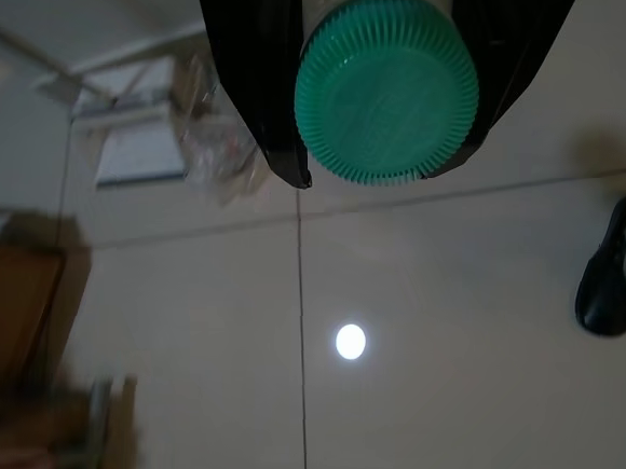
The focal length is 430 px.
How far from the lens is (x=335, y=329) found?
2.079ft

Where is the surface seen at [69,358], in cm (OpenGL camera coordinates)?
(-47.0, -24.0, -83.0)

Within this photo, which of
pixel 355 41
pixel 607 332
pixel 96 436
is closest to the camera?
pixel 355 41

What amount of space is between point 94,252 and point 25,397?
294mm

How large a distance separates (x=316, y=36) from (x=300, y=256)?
0.611 m

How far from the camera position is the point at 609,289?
1.631 ft

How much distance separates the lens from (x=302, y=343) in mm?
647

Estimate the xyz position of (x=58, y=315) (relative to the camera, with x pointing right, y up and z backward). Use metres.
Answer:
(-0.506, -0.161, -0.858)

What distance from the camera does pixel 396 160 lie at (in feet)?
0.242

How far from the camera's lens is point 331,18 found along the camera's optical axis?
6.4 cm

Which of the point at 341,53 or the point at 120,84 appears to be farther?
the point at 120,84

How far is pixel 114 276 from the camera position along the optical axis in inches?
32.50

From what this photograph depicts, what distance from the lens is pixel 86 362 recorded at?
81.4cm

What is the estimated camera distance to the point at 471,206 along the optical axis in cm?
58.7

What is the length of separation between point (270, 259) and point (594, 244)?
45.6cm

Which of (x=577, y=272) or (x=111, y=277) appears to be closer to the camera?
(x=577, y=272)

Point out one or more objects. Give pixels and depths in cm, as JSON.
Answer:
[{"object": "green-capped bottle", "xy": [385, 102], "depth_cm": 6.7}]

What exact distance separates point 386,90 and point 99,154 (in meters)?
0.938
